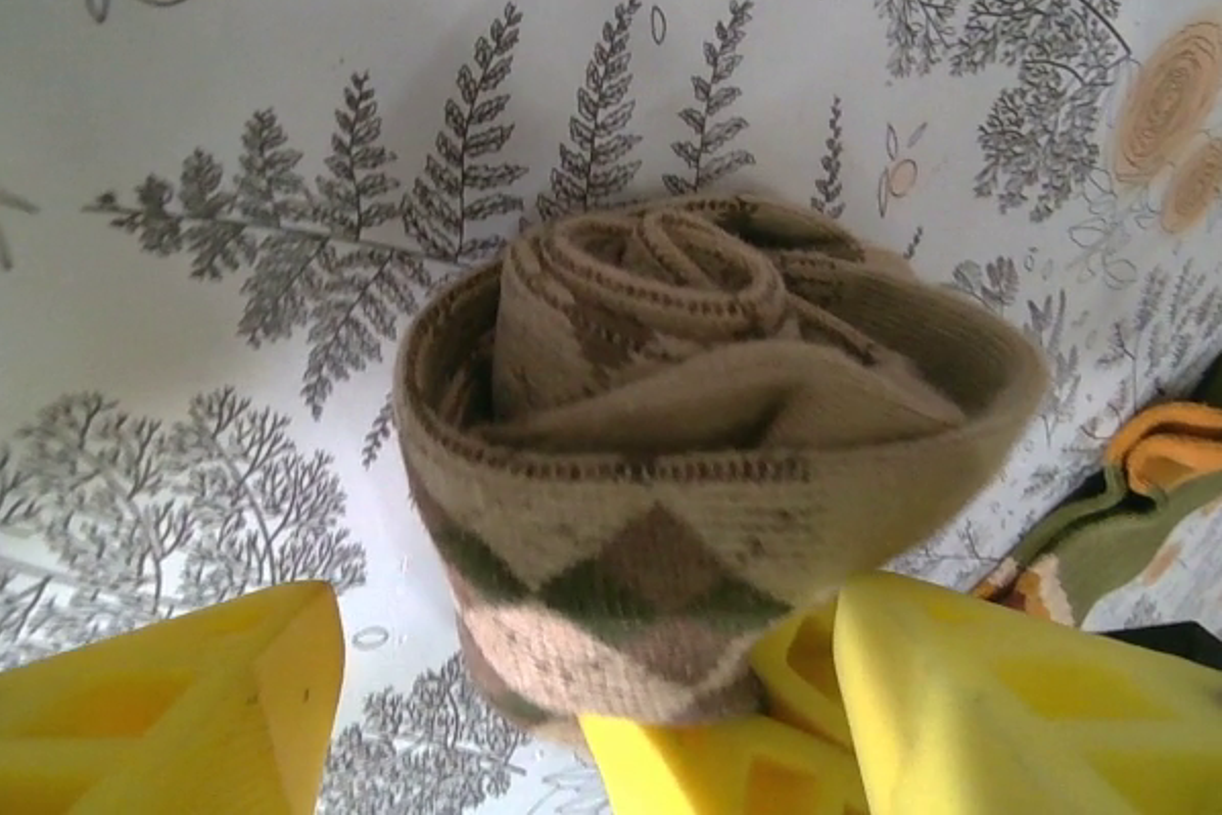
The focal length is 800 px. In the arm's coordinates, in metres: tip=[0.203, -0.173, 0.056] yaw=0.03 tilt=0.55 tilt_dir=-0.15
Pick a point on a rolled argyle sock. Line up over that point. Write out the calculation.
Rolled argyle sock: pixel (710, 427)
Where the gripper would land: (578, 600)
Gap right in the picture ≈ 0.016 m
Gap up in the picture ≈ 0.023 m
Picture right, in the arm's axes = (cos(yaw), sin(yaw)) = (cos(0.03), sin(0.03)) = (1.000, 0.030)
Picture up, in the arm's axes = (-sin(yaw), cos(yaw)) = (-0.030, 1.000)
Move = gap right × picture right + gap up × picture up = 0.016 × (1.000, 0.030) + 0.023 × (-0.030, 1.000) = (0.015, 0.023) m
New position = tip + move = (0.203, -0.173) + (0.015, 0.023) = (0.218, -0.150) m
Distance to move = √(0.015² + 0.023²) = 0.027 m
Lined up before moving (within 0.02 m)? 0.027 ≥ 0.02, so no
